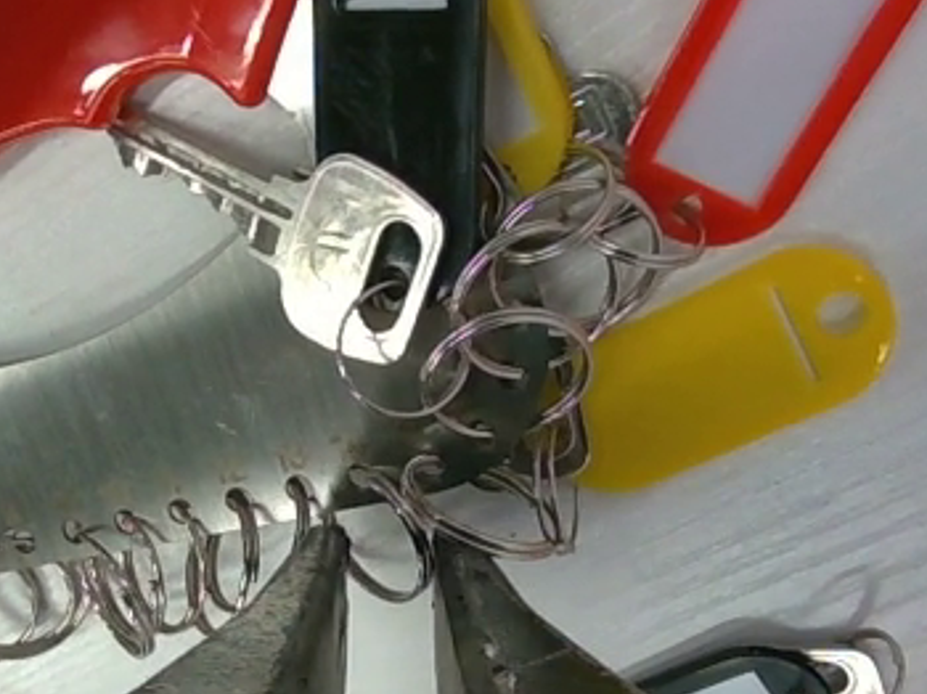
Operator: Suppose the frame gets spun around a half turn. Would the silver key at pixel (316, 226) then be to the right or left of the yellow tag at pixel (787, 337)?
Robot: Right.
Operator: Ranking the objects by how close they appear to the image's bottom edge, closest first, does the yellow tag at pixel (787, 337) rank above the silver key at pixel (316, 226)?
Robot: Yes.
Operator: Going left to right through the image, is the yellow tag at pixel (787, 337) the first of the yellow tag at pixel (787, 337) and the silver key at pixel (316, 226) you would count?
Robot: No.
